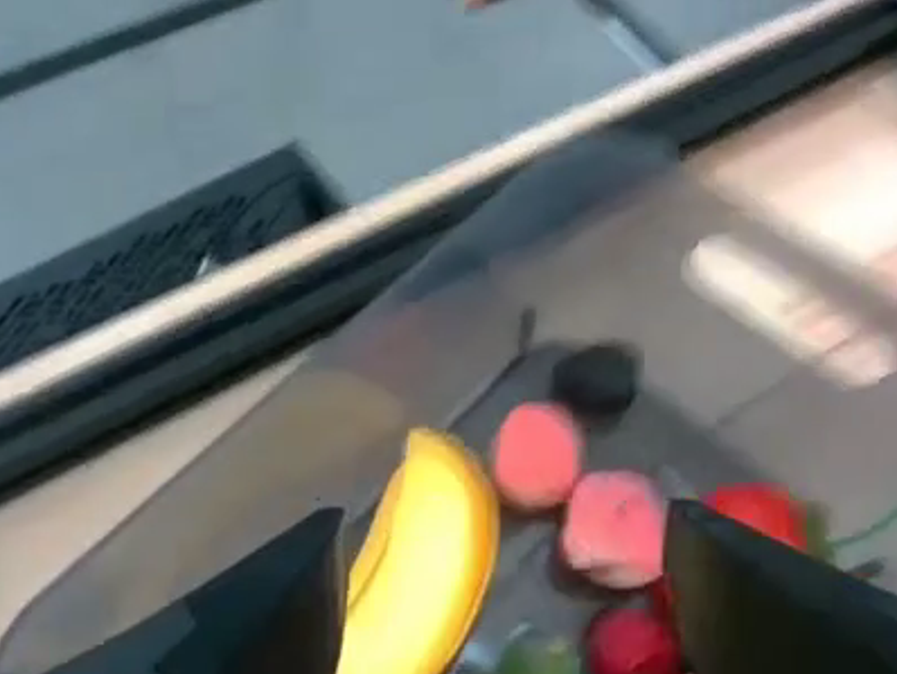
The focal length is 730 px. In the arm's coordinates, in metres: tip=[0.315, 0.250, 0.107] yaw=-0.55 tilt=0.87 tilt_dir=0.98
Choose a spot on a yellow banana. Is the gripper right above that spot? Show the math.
Yellow banana: at (418, 584)
Spot straight below the gripper: (461, 652)
Error right in the image ~ -0.010 m
Error up in the image ~ 0.015 m
Image right, in the arm's axes = (cos(yaw), sin(yaw)) = (cos(-0.55), sin(-0.55)) = (0.853, -0.523)
Image up, in the arm's axes = (-sin(yaw), cos(yaw)) = (0.523, 0.853)
Move = error right * image right + error up * image up = -0.010 * (0.853, -0.523) + 0.015 * (0.523, 0.853) = (-0.001, 0.018) m
Target = tip + move = (0.315, 0.250) + (-0.001, 0.018) = (0.314, 0.268) m
Distance to move = sqrt((-0.001)**2 + 0.018**2) = 0.018 m
Lined up (within 0.02 m)? 0.018 < 0.02, so yes
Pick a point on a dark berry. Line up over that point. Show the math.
Dark berry: at (596, 382)
Spot straight below the gripper: (461, 652)
Error right in the image ~ 0.046 m
Error up in the image ~ 0.086 m
Image right, in the arm's axes = (cos(yaw), sin(yaw)) = (cos(-0.55), sin(-0.55)) = (0.853, -0.523)
Image up, in the arm's axes = (-sin(yaw), cos(yaw)) = (0.523, 0.853)
Move = error right * image right + error up * image up = 0.046 * (0.853, -0.523) + 0.086 * (0.523, 0.853) = (0.084, 0.049) m
Target = tip + move = (0.315, 0.250) + (0.084, 0.049) = (0.399, 0.299) m
Distance to move = sqrt(0.084**2 + 0.049**2) = 0.097 m
Lined up before moving (within 0.02 m)? 0.097 >= 0.02, so no
